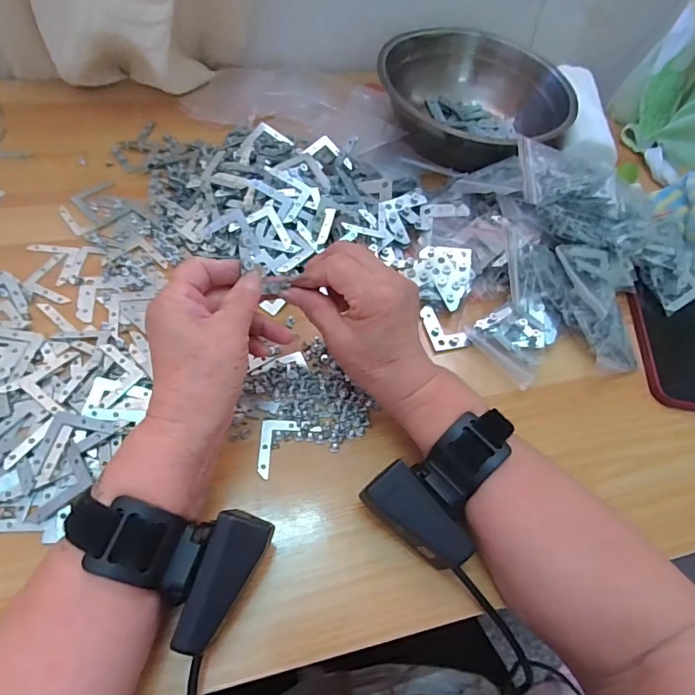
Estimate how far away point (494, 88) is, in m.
0.499
